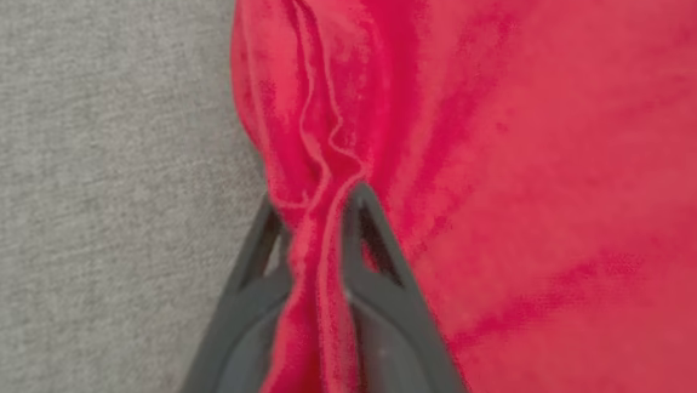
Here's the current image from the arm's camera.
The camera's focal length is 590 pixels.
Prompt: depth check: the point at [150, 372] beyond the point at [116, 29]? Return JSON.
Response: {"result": false}

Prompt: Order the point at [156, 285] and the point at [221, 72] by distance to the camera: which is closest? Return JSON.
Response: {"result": "point at [156, 285]"}

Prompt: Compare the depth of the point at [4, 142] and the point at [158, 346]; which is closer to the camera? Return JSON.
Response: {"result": "point at [158, 346]"}

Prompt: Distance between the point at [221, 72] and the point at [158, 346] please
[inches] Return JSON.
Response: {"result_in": 2.6}

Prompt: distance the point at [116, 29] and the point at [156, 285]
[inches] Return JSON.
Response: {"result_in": 2.9}

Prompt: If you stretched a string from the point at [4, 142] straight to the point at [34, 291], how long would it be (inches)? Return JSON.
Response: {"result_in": 1.5}

